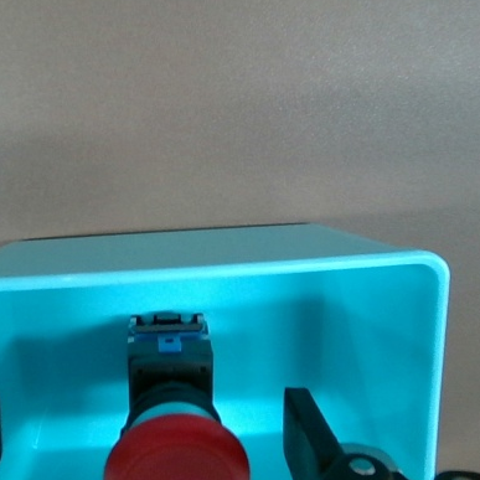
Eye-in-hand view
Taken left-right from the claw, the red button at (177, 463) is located 0.4 in to the right.
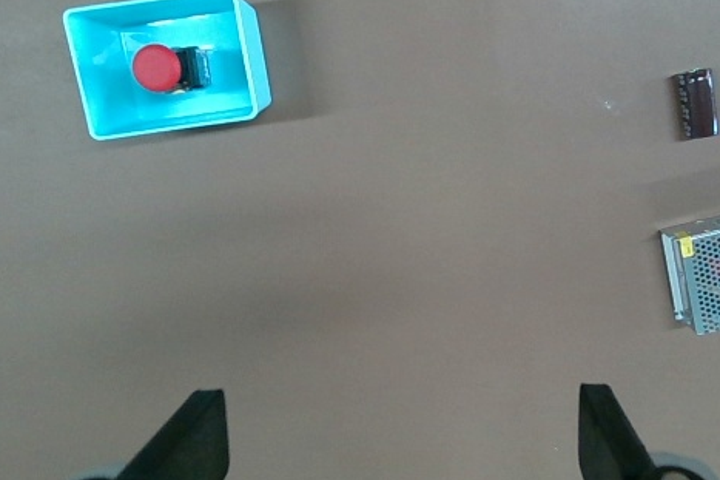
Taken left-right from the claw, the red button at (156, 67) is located 8.8 in to the left.
